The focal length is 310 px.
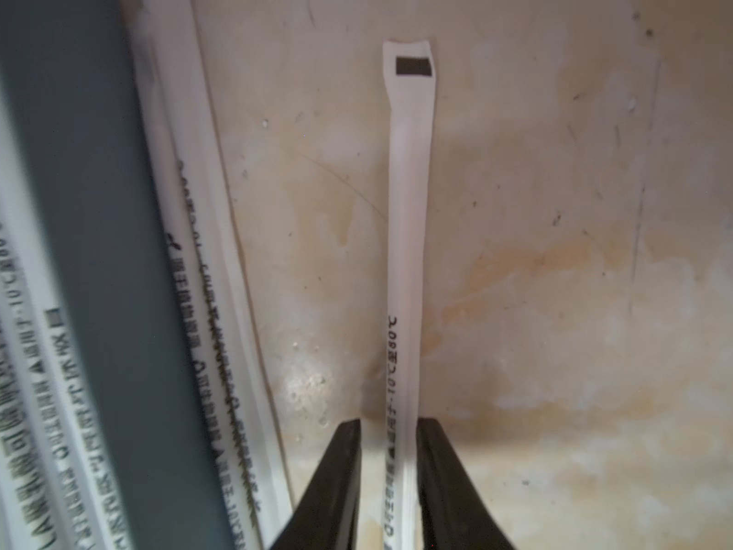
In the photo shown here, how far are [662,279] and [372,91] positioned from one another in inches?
4.05

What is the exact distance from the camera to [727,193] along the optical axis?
85 mm

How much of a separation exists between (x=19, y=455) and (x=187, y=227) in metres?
0.064

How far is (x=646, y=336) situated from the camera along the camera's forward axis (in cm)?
9.4

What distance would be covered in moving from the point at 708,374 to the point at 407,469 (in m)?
0.102

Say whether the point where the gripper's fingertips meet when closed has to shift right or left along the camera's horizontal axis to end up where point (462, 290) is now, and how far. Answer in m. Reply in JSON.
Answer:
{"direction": "right", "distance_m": 0.026}

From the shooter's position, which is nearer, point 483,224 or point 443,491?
point 443,491

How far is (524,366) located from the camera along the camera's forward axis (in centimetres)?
10.0

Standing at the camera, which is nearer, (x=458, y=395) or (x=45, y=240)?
(x=45, y=240)

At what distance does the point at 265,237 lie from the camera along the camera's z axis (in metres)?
0.100

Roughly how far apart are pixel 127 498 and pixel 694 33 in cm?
19.4

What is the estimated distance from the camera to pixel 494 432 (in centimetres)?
10.5

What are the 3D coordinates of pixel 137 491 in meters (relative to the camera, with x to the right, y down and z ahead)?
(-0.063, 0.056, 0.088)

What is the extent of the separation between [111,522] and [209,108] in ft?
0.359

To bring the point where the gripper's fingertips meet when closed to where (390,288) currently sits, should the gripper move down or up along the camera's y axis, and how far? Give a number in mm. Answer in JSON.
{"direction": "up", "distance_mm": 46}

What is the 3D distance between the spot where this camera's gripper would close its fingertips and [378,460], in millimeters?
18

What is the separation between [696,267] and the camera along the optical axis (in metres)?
0.089

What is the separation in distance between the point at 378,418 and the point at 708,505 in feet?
0.383

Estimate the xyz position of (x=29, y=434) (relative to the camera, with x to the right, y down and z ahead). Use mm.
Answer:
(-81, 36, 78)

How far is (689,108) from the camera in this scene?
0.082m

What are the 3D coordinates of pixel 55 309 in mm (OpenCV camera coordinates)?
(-72, 7, 75)

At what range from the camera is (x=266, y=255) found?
101mm

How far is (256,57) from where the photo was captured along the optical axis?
0.091 meters

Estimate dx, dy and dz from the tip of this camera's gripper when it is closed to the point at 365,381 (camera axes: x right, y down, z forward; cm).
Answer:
(-0.5, -1.6, 1.1)

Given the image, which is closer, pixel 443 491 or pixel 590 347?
pixel 443 491
